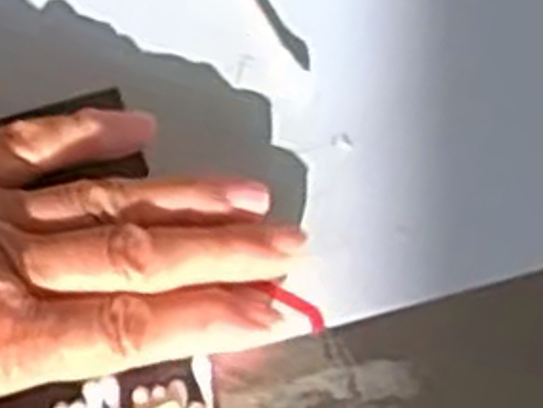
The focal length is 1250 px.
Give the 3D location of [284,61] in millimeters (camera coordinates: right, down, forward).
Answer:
(4, -44, 387)

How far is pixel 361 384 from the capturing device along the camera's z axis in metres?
0.35

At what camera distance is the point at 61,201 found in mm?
339

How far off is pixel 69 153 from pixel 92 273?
1.65 inches

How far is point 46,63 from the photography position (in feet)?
1.26

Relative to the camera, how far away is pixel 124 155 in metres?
0.37

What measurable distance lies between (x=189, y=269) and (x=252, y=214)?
0.086 ft

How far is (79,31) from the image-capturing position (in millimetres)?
390

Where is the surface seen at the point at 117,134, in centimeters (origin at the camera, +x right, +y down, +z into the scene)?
(-4.5, -2.0, 36.4)

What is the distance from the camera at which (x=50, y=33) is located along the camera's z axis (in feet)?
1.28

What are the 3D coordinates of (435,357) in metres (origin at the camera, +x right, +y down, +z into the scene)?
(0.046, 0.043, 0.353)

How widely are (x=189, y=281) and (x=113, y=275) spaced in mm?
21

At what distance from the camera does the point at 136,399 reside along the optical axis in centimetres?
33.7

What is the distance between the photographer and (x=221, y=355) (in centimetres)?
34.8

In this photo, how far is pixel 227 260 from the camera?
1.125 ft
